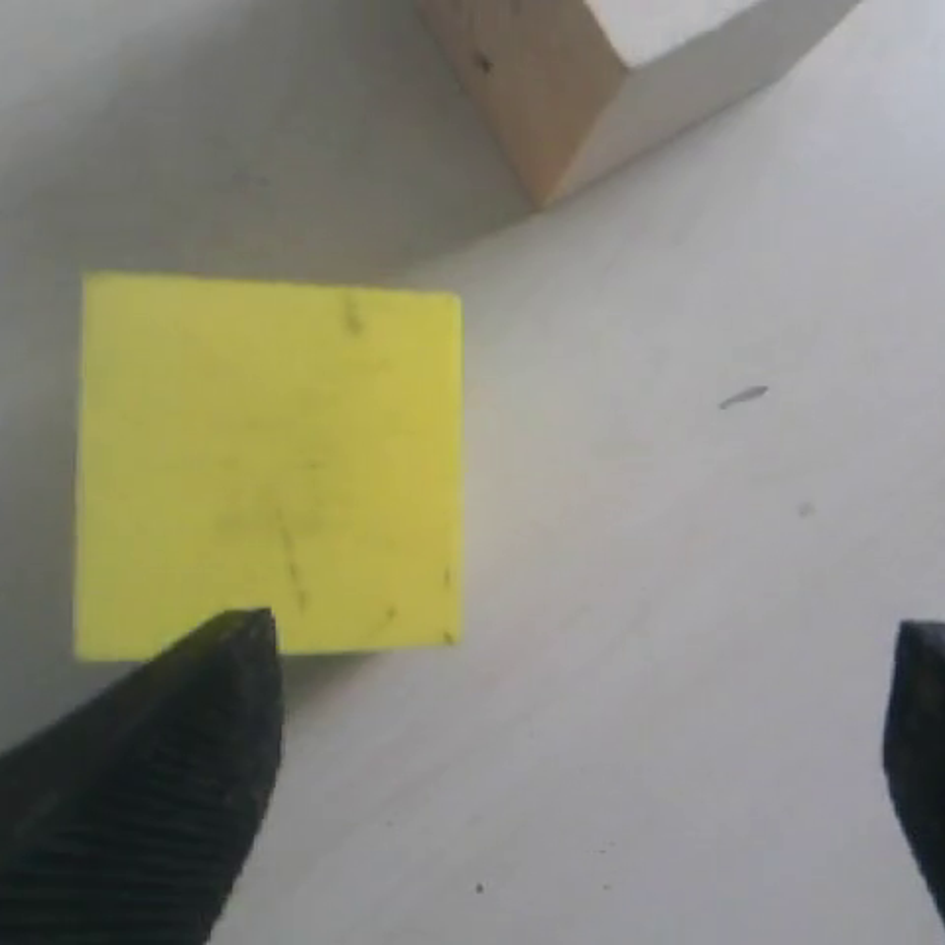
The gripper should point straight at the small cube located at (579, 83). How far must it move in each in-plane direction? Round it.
0.00 metres left, 0.07 metres up
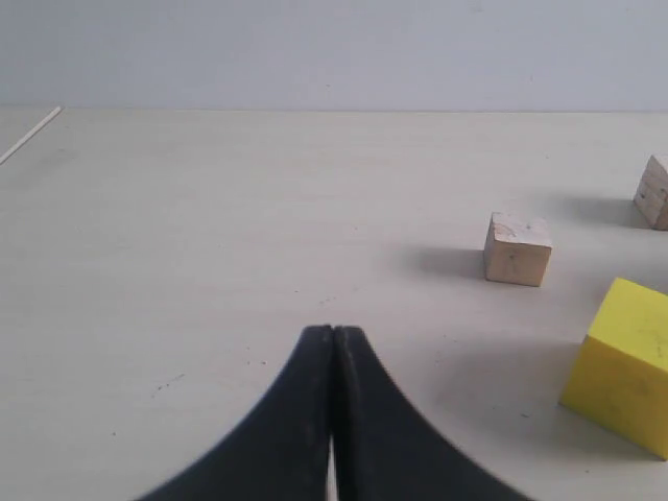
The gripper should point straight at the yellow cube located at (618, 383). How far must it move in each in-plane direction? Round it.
0.15 metres right, 0.10 metres down
